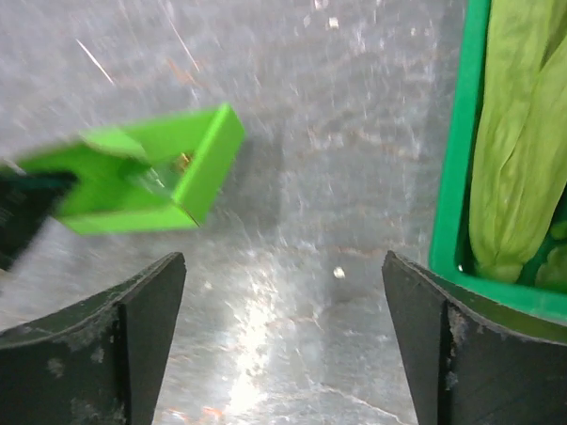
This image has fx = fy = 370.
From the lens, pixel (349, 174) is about 269 millimetres away.
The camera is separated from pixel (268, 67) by 307 millimetres.
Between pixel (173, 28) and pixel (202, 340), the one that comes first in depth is pixel (202, 340).
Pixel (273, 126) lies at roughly 294 millimetres from the camera.
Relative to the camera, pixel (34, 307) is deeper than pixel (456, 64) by 45 millimetres.
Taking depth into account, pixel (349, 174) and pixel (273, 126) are 74 millimetres apart.
